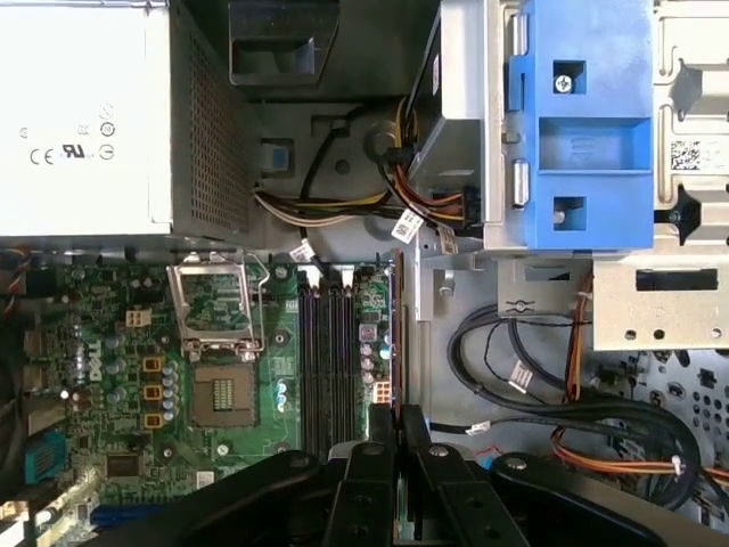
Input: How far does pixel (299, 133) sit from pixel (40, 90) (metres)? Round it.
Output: 0.17 m.
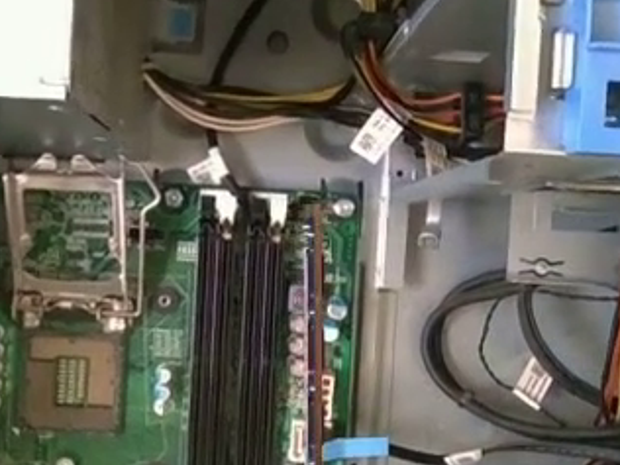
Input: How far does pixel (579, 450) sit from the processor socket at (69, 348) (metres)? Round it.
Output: 0.21 m.
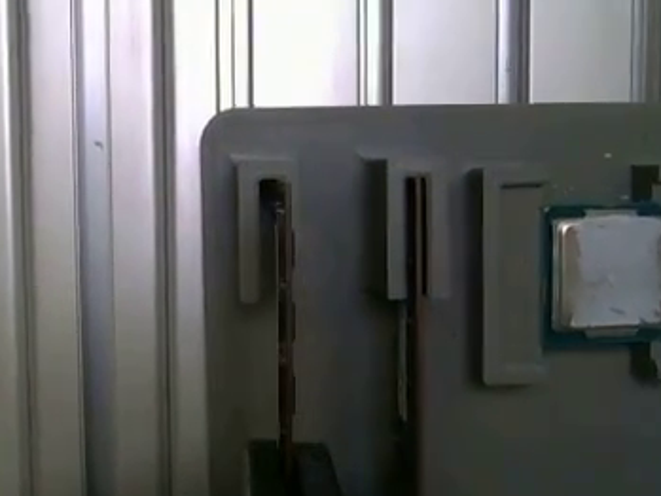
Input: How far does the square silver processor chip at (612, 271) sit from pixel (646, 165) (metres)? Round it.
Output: 0.03 m.
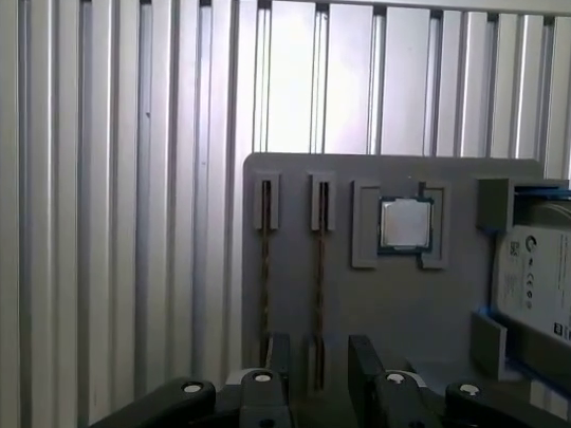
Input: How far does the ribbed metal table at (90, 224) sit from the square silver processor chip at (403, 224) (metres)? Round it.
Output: 0.21 m.
